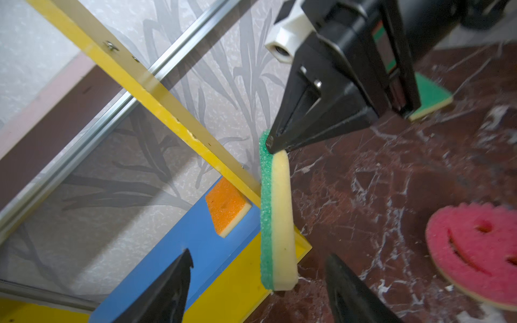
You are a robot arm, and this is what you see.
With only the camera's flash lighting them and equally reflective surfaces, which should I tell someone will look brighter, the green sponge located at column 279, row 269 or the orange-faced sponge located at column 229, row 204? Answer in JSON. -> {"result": "the green sponge"}
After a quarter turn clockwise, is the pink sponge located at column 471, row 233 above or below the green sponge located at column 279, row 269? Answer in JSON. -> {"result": "below"}
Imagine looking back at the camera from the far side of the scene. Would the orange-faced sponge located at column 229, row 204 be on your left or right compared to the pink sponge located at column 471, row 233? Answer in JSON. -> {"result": "right"}
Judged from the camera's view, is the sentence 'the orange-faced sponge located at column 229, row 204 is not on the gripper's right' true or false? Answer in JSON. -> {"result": "true"}
